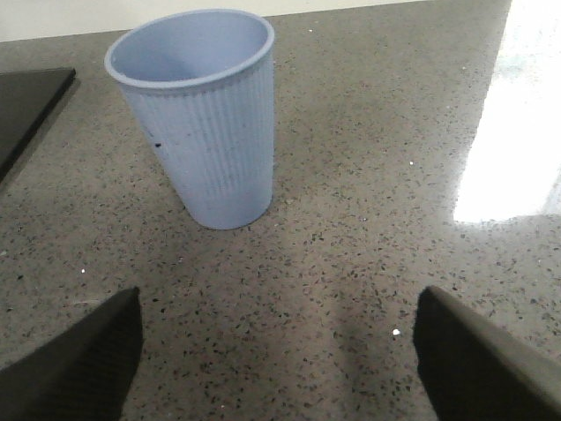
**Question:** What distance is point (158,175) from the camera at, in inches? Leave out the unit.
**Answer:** 12.3

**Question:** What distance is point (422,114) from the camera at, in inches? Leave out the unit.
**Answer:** 13.1

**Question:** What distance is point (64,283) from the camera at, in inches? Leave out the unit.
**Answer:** 9.9

